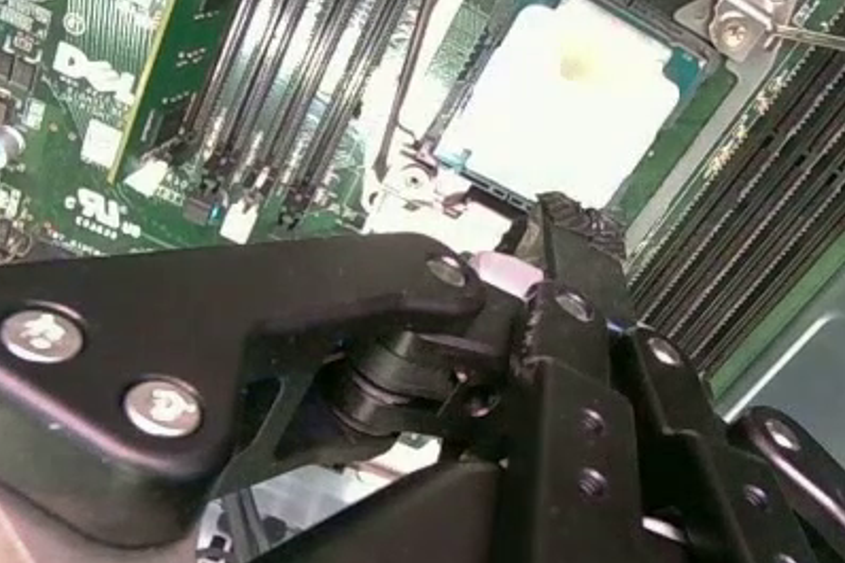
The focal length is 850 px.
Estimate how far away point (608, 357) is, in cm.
11.8
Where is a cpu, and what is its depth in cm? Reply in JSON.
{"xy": [572, 96], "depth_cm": 19.6}
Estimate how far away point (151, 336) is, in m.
0.07
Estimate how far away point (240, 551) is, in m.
0.23
